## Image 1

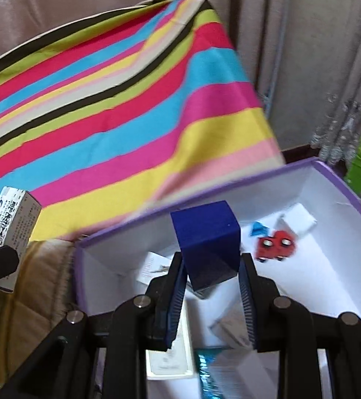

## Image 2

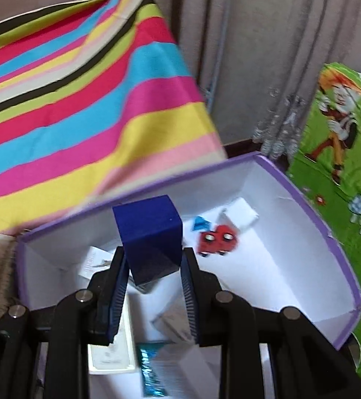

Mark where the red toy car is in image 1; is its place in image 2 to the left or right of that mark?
left

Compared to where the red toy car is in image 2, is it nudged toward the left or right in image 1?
right

